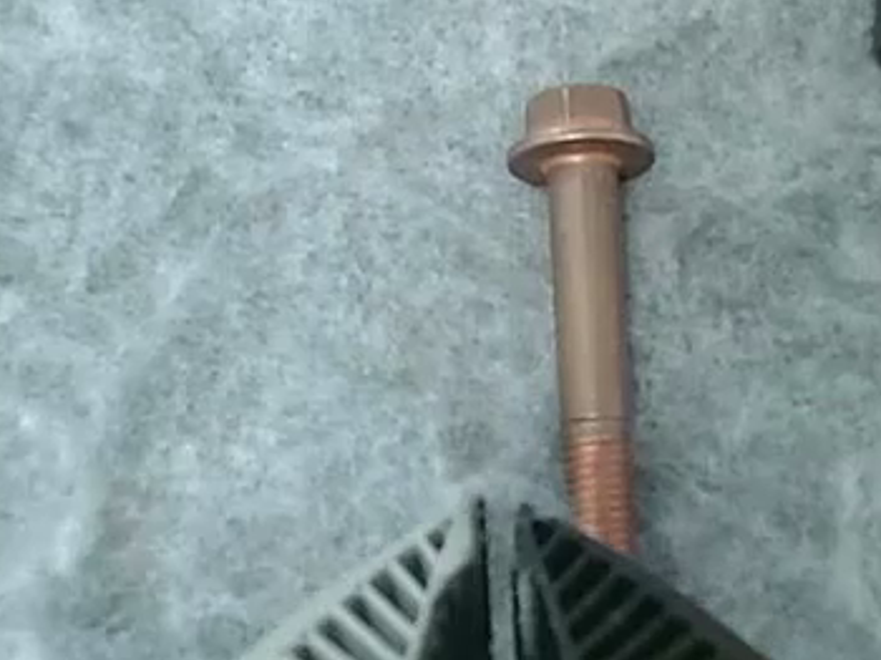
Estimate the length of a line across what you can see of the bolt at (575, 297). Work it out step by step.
Actual size ~ 5.4 cm
Opposite edges: (568, 482), (584, 87)
Size in the image = sqrt((584 - 568)**2 + (482 - 87)**2) = 395 px
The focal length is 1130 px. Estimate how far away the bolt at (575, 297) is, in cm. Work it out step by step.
Distance = focal length * actual size / size in the image = 1130 * 5.4 / 395 = 15.4 cm
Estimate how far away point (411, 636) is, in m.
0.105
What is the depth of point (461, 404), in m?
0.155
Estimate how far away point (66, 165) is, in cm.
15.4
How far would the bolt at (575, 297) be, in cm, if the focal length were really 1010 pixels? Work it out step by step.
Distance = focal length * actual size / size in the image = 1010 * 5.4 / 395 = 13.8 cm
